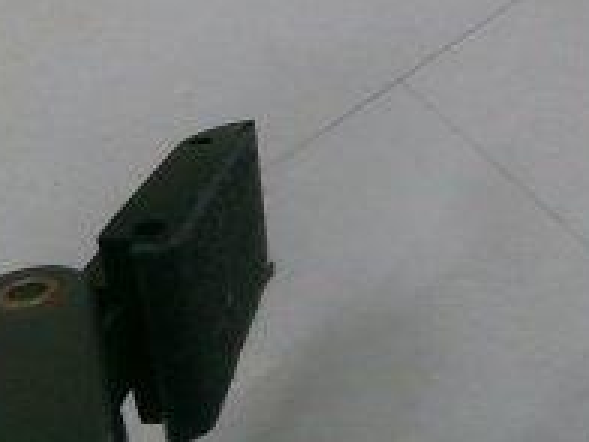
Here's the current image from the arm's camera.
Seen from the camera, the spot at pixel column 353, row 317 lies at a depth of 0.14 metres.
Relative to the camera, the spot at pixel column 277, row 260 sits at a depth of 0.15 metres.
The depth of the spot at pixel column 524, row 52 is 0.17 metres.
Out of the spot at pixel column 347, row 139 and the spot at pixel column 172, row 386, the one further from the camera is the spot at pixel column 347, row 139.
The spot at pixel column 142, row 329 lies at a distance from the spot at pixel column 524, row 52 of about 0.13 metres.
